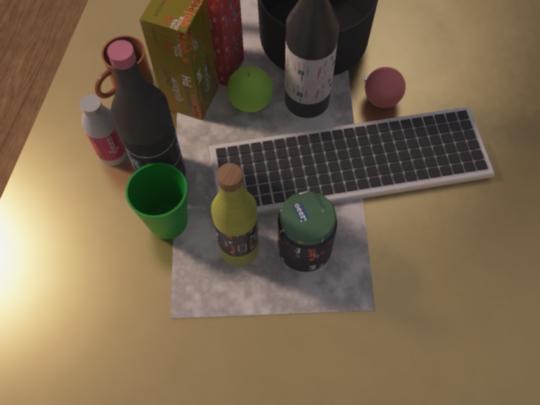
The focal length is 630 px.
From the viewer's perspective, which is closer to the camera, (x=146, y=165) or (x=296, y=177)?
(x=146, y=165)

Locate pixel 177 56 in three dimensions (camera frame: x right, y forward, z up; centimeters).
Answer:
(-13.3, 91.2, 21.1)

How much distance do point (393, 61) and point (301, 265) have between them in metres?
0.43

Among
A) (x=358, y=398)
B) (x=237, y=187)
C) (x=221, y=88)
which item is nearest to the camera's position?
(x=237, y=187)

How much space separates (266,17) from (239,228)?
15.27 inches

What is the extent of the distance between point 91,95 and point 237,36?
26.2 cm

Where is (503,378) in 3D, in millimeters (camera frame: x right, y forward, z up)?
(320, 866, -241)

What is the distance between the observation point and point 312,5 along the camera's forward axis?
33.36 inches

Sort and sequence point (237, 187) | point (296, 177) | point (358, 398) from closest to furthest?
point (237, 187) < point (358, 398) < point (296, 177)

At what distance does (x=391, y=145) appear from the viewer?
39.66 inches

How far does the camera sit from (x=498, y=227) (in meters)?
0.96

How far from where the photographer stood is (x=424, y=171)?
3.237 feet

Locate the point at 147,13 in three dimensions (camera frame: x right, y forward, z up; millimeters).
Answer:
(-169, 872, 261)

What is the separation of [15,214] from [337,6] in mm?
663

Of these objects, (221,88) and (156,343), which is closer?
(156,343)

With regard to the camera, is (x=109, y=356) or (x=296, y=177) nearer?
(x=109, y=356)

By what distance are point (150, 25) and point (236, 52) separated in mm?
213

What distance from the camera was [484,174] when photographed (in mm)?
987

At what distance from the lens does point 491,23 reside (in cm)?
113.9

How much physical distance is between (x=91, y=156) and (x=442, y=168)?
1.841ft

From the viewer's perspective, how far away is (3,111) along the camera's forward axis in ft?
7.18

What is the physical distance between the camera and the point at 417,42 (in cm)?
112.2

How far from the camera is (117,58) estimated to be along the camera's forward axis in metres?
0.73
